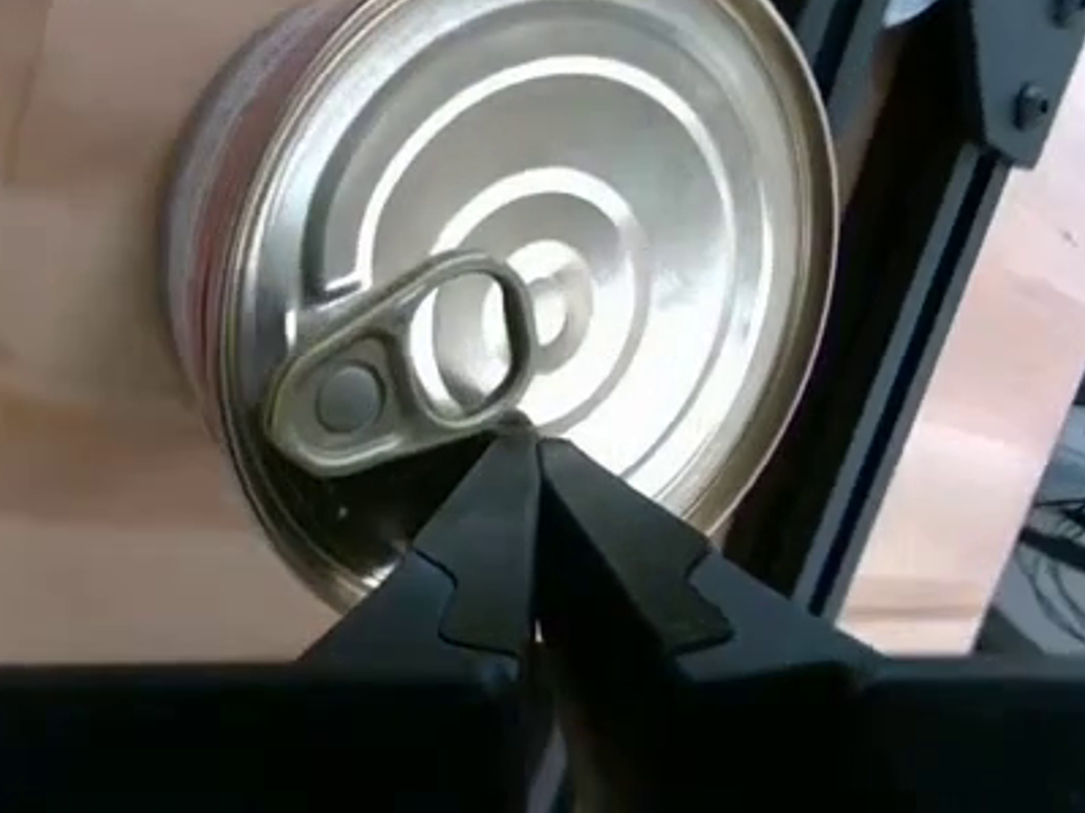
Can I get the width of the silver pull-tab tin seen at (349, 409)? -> ~0.8 in.
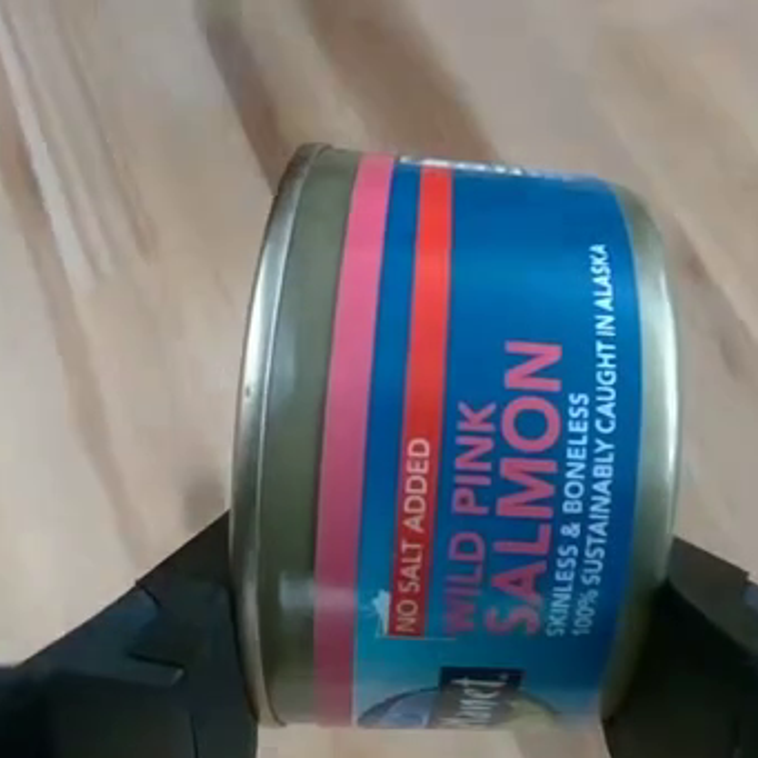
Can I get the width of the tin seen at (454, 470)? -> ~1.7 in.
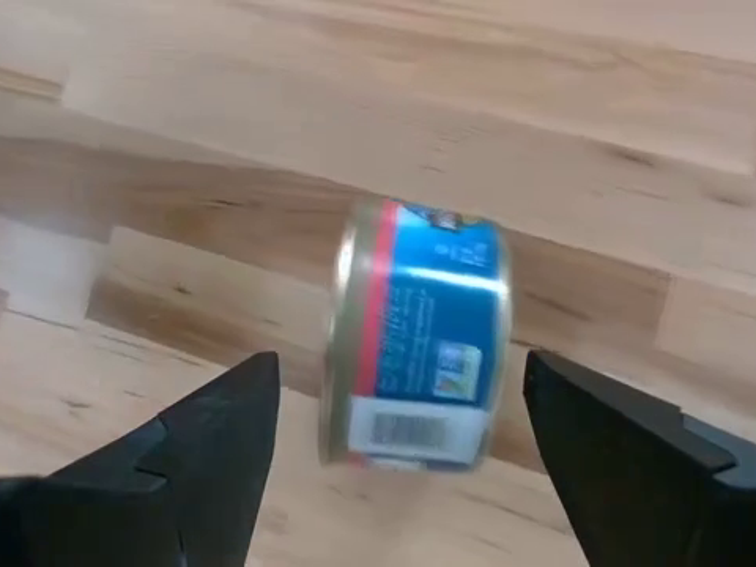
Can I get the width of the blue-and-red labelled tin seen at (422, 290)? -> ~1.7 in.
